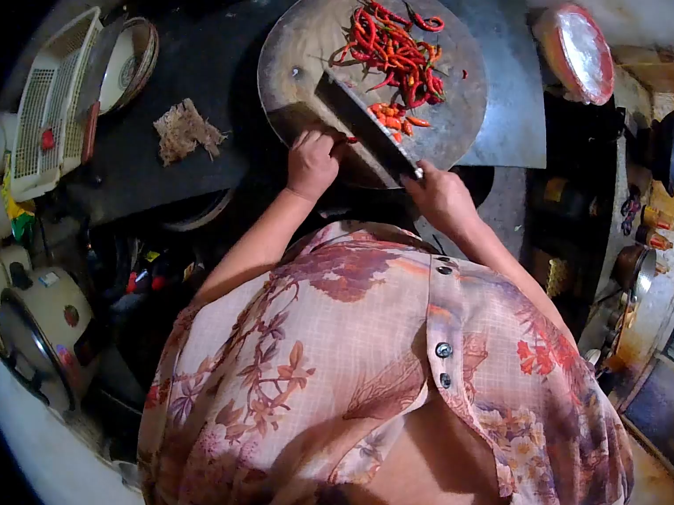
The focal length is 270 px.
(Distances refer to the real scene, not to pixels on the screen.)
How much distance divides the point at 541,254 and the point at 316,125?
1.550m

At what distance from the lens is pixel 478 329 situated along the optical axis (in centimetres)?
16.8

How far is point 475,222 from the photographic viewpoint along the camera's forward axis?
1.023 ft

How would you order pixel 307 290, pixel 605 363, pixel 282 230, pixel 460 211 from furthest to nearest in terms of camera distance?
pixel 605 363, pixel 282 230, pixel 460 211, pixel 307 290

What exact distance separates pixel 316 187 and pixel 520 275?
30.2 cm

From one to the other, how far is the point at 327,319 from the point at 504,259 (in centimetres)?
25.3

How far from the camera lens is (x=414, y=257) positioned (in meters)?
0.235

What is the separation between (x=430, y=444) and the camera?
0.132m

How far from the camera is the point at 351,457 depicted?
125 mm

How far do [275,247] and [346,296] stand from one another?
20.0 cm

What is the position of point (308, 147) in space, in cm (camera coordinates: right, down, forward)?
(-4.2, -14.2, 34.8)

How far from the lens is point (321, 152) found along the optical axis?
348 mm

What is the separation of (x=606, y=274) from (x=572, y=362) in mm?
1254

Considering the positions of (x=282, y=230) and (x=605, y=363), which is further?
(x=605, y=363)

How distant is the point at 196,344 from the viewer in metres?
0.177

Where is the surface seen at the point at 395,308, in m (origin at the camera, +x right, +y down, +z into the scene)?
(0.040, 0.039, 0.183)

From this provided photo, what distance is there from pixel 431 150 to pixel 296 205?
25.2 centimetres

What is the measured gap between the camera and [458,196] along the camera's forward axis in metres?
0.309

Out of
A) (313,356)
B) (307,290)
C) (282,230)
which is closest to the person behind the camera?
(313,356)

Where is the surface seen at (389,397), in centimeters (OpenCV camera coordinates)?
(2.9, 8.6, 14.1)

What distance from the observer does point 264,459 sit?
0.392 ft

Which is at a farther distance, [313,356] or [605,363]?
[605,363]
